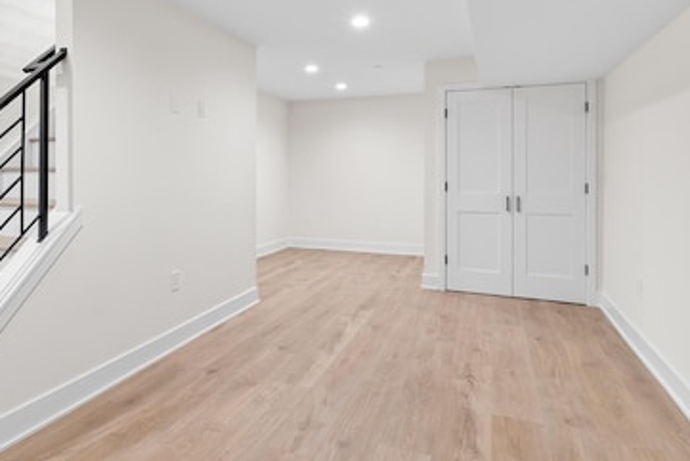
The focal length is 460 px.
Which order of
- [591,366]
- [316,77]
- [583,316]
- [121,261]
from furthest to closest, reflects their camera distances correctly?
1. [316,77]
2. [583,316]
3. [591,366]
4. [121,261]

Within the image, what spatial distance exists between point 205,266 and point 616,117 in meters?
3.54

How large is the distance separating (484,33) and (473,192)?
217 centimetres

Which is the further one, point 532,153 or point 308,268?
point 308,268

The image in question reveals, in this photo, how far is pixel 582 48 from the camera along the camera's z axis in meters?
3.31

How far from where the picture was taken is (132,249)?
2729 mm

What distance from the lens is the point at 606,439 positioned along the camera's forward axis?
2429 millimetres

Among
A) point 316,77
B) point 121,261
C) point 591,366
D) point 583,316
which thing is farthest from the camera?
point 316,77

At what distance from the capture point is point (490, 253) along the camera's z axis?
194 inches

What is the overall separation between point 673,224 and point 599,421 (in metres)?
1.18

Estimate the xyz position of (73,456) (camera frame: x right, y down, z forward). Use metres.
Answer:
(-1.19, 0.95, 2.03)

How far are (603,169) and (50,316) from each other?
14.7 ft

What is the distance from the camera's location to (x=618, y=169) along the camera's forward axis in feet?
13.0

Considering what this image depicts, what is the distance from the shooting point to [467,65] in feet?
15.3

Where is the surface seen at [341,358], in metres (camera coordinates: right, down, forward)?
(-0.05, 0.81, 3.23)

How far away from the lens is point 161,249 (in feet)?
9.80

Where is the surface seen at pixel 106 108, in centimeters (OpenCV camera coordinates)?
(-138, -71, 244)

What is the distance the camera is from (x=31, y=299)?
209 centimetres

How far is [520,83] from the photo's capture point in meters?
4.50

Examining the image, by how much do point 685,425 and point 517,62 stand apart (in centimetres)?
251

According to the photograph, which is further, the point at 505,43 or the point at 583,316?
the point at 583,316

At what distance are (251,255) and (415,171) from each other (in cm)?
351

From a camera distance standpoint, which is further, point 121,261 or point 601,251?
point 601,251
